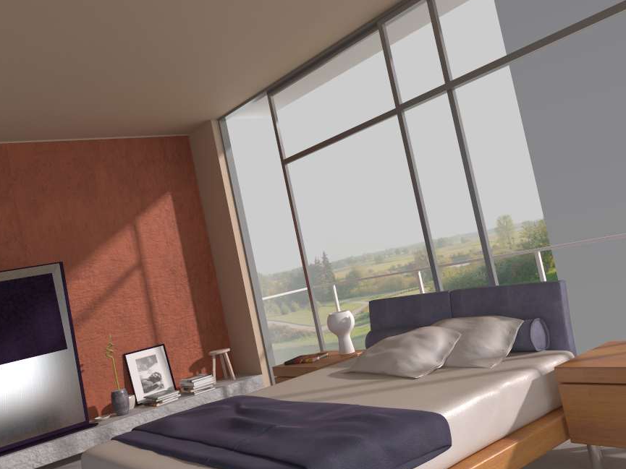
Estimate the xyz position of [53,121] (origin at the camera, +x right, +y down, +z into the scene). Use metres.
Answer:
(-2.46, -1.07, 6.08)

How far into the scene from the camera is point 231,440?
9.69ft

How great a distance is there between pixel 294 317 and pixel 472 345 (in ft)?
67.0

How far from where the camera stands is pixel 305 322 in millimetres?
23914

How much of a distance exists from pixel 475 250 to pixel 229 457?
22.0 meters

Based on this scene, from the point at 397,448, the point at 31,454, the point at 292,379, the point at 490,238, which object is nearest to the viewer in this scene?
the point at 397,448

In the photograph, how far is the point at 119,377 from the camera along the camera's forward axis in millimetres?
6687

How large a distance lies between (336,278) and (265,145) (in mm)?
5702

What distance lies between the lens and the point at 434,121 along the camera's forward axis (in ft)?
78.8

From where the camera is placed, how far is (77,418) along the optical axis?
5.92 meters

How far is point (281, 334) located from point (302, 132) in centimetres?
764

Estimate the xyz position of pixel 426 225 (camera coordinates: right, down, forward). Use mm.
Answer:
(889, -74, 5015)

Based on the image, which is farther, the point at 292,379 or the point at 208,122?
the point at 208,122

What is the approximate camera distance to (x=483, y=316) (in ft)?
12.9

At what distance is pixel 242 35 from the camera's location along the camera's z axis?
4907 mm

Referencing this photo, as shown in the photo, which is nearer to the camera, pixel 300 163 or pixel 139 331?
pixel 139 331

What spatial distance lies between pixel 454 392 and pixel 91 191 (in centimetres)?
494

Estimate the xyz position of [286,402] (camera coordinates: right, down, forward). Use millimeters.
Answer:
(-147, 956, 3644)

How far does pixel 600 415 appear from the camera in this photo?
10.1 feet

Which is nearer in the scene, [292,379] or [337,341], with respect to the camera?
[292,379]

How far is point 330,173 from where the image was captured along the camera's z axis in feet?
79.1

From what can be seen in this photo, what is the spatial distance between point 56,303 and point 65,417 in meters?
1.04

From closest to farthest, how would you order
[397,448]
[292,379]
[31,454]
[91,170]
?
[397,448], [292,379], [31,454], [91,170]
